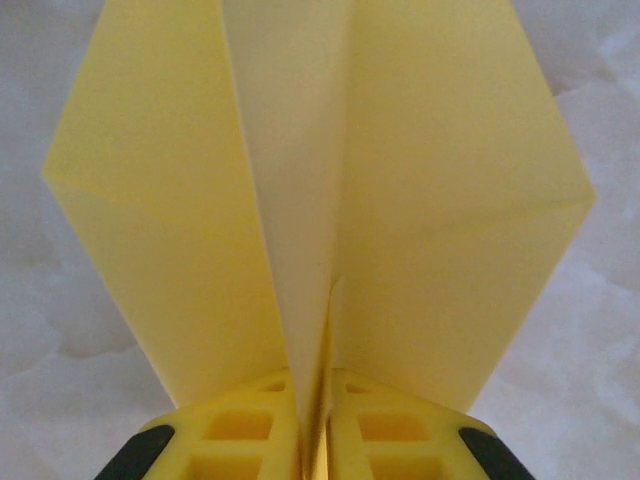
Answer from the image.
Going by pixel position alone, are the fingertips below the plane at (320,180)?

Yes.

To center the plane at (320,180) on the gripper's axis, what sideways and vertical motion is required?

Right 1mm and up 46mm.

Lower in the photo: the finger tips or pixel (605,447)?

Pixel (605,447).

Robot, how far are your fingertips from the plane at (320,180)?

Approximately 49mm.

